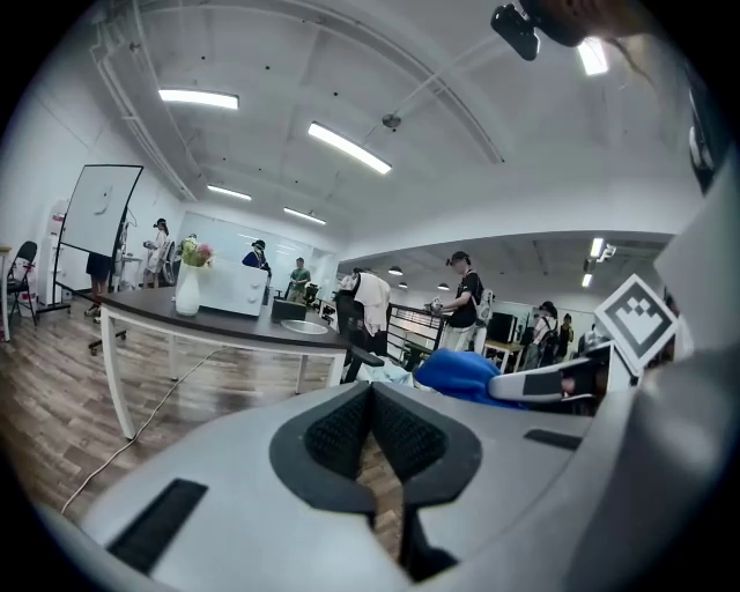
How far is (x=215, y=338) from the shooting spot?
1.770ft

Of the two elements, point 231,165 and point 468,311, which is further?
point 231,165

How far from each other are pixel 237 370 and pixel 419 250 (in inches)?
143.01

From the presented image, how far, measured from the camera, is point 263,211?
4714 mm

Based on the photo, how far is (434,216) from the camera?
3065 mm

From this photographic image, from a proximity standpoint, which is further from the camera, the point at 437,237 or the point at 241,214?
the point at 241,214

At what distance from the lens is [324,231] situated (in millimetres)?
5756

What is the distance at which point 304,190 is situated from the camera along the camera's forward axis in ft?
14.81

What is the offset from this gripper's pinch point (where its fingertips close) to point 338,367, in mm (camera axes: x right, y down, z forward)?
(-162, 297, 703)

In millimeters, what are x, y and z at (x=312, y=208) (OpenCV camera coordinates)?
(-1890, -2909, 5310)

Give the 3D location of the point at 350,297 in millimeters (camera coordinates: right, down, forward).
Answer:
(-129, 13, 1194)

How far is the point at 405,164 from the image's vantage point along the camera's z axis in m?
2.88

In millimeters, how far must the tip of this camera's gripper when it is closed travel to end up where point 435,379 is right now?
110

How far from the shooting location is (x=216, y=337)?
0.54m

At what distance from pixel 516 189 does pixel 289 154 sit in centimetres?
443.6

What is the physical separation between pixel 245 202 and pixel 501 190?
641.3cm

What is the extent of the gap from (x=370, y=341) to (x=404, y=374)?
33.7 cm

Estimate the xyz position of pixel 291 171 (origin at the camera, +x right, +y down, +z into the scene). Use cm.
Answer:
(-200.0, -321.0, 372.7)

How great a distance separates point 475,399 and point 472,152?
3459 mm

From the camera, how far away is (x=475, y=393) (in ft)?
0.52

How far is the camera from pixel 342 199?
468.8cm

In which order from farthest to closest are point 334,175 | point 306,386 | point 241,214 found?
point 241,214
point 334,175
point 306,386

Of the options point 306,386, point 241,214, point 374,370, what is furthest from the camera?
point 241,214

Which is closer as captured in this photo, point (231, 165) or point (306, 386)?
point (306, 386)

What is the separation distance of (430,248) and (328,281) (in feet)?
12.69

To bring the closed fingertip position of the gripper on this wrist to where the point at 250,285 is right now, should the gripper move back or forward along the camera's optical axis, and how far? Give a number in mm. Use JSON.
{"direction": "forward", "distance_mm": 690}

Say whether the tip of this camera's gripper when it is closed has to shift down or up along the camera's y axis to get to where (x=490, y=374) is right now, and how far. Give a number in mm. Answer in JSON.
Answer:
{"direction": "down", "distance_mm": 32}
